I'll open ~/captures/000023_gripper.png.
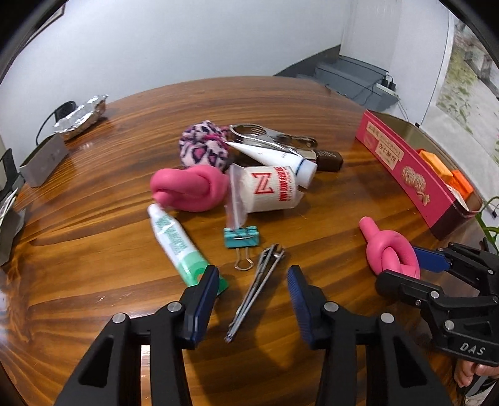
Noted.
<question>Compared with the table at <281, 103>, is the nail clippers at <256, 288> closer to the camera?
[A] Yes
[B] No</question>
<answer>A</answer>
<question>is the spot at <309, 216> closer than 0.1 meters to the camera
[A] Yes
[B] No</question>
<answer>B</answer>
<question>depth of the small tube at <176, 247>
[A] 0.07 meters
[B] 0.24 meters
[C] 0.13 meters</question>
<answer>C</answer>
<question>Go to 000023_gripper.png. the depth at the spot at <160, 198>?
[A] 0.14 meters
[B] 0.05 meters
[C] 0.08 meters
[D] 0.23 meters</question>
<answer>A</answer>
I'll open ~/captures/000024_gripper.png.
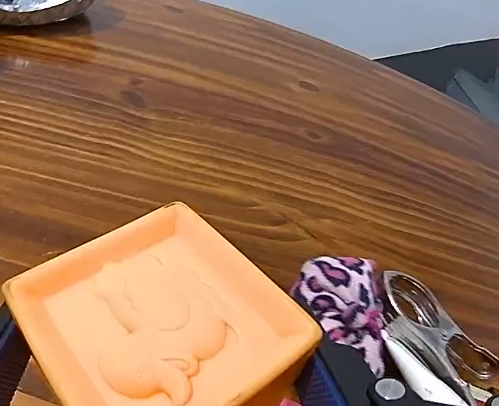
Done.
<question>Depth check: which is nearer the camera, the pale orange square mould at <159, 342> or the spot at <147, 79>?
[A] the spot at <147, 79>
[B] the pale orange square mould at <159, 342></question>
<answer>B</answer>
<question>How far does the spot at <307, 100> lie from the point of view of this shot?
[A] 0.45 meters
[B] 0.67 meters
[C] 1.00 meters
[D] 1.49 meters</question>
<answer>A</answer>
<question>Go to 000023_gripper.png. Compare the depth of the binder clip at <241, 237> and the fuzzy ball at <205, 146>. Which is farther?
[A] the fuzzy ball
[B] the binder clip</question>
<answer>A</answer>
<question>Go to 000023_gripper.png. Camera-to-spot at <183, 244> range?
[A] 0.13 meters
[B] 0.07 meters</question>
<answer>A</answer>
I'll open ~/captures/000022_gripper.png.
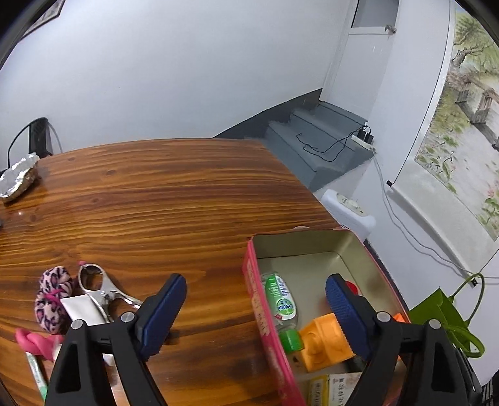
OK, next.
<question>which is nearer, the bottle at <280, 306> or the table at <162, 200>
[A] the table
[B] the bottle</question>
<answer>B</answer>
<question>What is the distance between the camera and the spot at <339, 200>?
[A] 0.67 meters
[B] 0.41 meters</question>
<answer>A</answer>
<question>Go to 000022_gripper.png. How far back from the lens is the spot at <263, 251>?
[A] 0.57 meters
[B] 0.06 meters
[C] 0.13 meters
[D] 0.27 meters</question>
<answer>D</answer>
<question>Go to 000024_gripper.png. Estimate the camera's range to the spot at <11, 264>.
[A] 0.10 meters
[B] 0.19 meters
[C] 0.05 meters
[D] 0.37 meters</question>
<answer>B</answer>
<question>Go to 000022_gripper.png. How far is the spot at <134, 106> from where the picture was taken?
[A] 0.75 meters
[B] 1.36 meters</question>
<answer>B</answer>
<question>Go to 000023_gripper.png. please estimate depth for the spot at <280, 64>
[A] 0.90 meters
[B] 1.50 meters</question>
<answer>B</answer>
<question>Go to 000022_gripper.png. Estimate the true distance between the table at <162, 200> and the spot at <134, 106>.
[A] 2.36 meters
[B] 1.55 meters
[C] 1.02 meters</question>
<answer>B</answer>
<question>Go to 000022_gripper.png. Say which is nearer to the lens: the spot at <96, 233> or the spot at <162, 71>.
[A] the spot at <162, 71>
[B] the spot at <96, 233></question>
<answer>B</answer>
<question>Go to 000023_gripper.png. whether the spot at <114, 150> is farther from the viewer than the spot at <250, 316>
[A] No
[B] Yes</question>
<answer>B</answer>
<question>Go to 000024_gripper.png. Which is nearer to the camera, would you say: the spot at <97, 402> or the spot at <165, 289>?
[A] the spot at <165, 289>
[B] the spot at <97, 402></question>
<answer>B</answer>
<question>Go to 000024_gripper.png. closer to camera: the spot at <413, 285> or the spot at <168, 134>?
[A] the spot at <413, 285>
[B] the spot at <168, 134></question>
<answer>A</answer>
